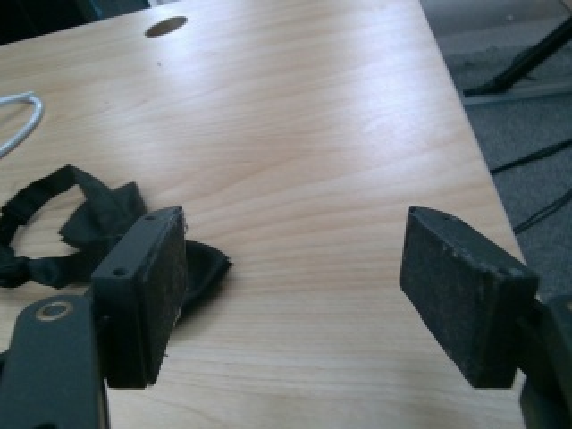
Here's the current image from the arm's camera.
Operator: Could you estimate how far the spot at pixel (8, 18) is from the camera?
Robot: 47.1 in
Operator: how far away is the spot at pixel (229, 70) from the camera in this shot
Robot: 12.0 in
Operator: Which is at a greater distance from the camera, the spot at pixel (460, 42) or the spot at pixel (299, 308)?
Robot: The spot at pixel (460, 42)
Operator: Camera-to-spot at pixel (249, 333) range?
Robot: 5.9 in
